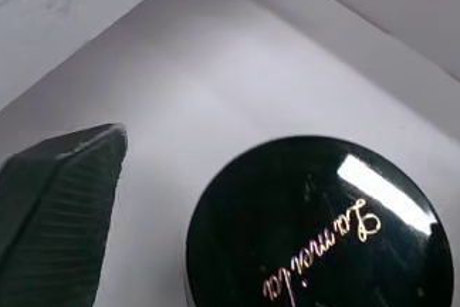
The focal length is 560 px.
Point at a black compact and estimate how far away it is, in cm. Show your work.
Location: (313, 263)
Endpoints: (189, 285), (450, 256)
Apparent span = √((450 - 189)² + (285 - 256)²) = 263 px
Real span ≈ 4.1 cm
Distance from the camera = focal length · real span / apparent span = 560 · 4.1 / 263 = 8.7 cm
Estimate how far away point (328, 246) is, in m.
0.085
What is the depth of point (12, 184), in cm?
6.6
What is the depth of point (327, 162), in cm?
9.5
